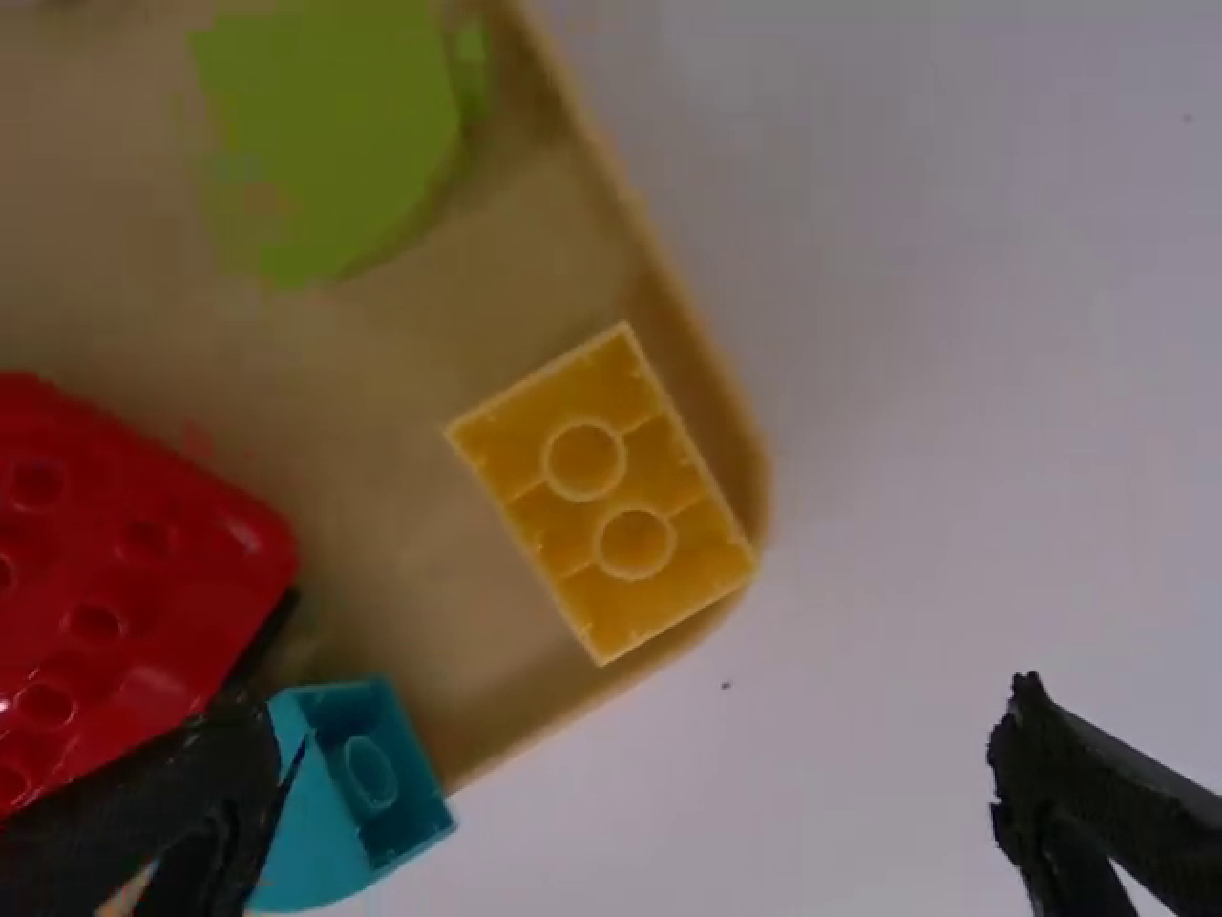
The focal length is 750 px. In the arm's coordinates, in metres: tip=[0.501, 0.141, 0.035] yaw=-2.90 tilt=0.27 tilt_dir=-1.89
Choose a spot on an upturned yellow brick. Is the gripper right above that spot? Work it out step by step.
Upturned yellow brick: at (606, 503)
Spot straight below the gripper: (602, 627)
Offset right in the image ≈ 0.001 m
Offset up in the image ≈ 0.021 m
Image right, in the arm's axes = (cos(yaw), sin(yaw)) = (cos(-2.90), sin(-2.90)) = (-0.971, -0.239)
Image up, in the arm's axes = (-sin(yaw), cos(yaw)) = (0.239, -0.971)
Move = offset right × image right + offset up × image up = 0.001 × (-0.971, -0.239) + 0.021 × (0.239, -0.971) = (0.004, -0.021) m
Target = tip + move = (0.501, 0.141) + (0.004, -0.021) = (0.505, 0.120) m
Distance to move = √(0.004² + (-0.021)²) = 0.021 m
Lined up (within 0.02 m)? 0.021 ≥ 0.02, so no
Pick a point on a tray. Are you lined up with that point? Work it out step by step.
Tray: at (623, 211)
Spot straight below the gripper: (602, 627)
Offset right in the image ≈ 0.007 m
Offset up in the image ≈ 0.069 m
Image right, in the arm's axes = (cos(yaw), sin(yaw)) = (cos(-2.90), sin(-2.90)) = (-0.971, -0.239)
Image up, in the arm's axes = (-sin(yaw), cos(yaw)) = (0.239, -0.971)
Move = offset right × image right + offset up × image up = 0.007 × (-0.971, -0.239) + 0.069 × (0.239, -0.971) = (0.010, -0.069) m
Target = tip + move = (0.501, 0.141) + (0.010, -0.069) = (0.511, 0.072) m
Distance to move = √(0.010² + (-0.069)²) = 0.070 m
Lined up (within 0.02 m)? 0.070 ≥ 0.02, so no
